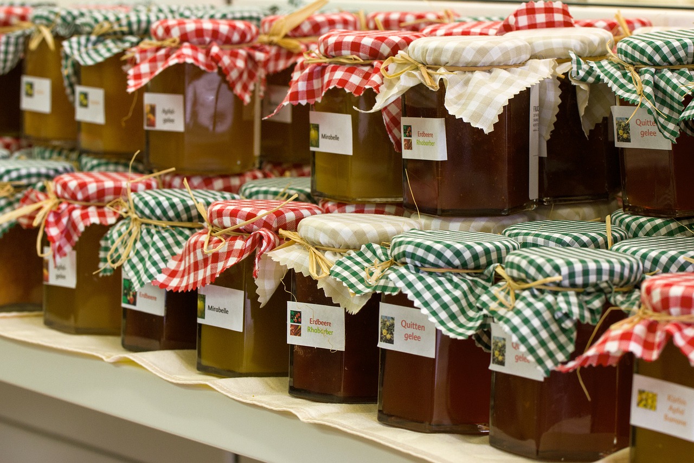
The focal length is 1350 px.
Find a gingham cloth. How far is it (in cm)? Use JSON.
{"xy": [431, 286], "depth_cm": 83.8}
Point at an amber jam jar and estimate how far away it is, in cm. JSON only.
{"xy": [435, 385], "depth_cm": 85.7}
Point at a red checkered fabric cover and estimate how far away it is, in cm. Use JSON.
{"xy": [233, 247], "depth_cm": 95.9}
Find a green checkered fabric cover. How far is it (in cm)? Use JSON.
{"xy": [559, 307], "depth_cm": 79.0}
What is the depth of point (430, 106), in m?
0.93
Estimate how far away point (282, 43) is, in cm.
116.5
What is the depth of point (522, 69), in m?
0.93
